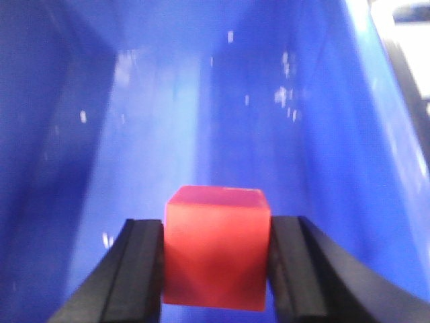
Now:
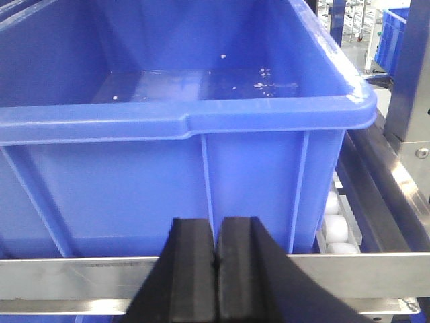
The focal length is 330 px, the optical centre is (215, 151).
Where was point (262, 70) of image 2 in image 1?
[285, 58]
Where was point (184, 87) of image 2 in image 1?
[177, 96]
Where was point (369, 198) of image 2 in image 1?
out of view
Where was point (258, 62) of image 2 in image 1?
[279, 44]
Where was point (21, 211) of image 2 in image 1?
out of view
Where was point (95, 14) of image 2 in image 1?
out of view
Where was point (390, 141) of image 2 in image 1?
out of view
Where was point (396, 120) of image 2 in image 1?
out of view
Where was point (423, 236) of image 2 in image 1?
out of view
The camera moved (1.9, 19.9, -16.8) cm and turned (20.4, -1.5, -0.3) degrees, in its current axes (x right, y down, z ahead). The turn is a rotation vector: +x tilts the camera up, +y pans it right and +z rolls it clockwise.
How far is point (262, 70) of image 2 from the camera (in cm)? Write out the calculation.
Match in image 1: (285, 58)
Lens distortion: small
Corrected for the turn = (285, 58) rotated by (-20.4, 1.5, 0.3) degrees = (292, 178)
Disparity in y = 178 - 70 = 108 px
Pixels from centre = 178 - 151 = 27 px
Depth = (focal length · move down - pixels from centre · move ahead) / disparity = (330 · 19.9 - 27 · (-16.8)) / 108 = (6567 - (-453.6)) / 108 = 7020.6 / 108 = 65.0 cm
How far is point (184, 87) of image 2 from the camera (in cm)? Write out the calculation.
Match in image 1: (177, 96)
Lens distortion: small
Corrected for the turn = (177, 96) rotated by (-20.4, 1.5, 0.3) degrees = (186, 215)
Disparity in y = 215 - 87 = 128 px
Pixels from centre = 215 - 151 = 64 px
Depth = (focal length · move down - pixels from centre · move ahead) / disparity = (330 · 19.9 - 64 · (-16.8)) / 128 = (6567 - (-1075.2)) / 128 = 7642.2 / 128 = 59.7 cm
